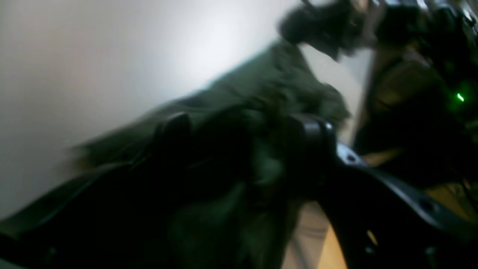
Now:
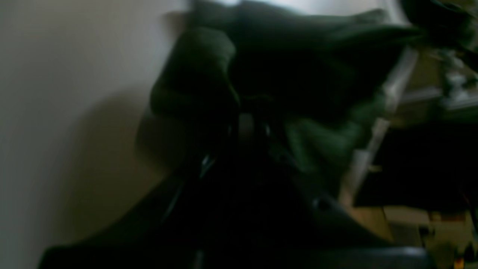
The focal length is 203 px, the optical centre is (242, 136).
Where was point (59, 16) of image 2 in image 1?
out of view
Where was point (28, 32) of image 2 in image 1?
out of view
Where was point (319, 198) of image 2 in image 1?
on the gripper
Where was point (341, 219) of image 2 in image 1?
on the gripper
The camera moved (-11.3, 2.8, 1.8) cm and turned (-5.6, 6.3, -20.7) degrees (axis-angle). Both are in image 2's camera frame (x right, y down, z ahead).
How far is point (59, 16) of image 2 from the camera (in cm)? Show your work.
Same point in image 1: out of view, so can't triangulate
Depth by eye ≈ 8.7 cm
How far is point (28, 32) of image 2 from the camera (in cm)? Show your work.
Same point in image 1: out of view, so can't triangulate
Depth by eye ≈ 8.0 cm
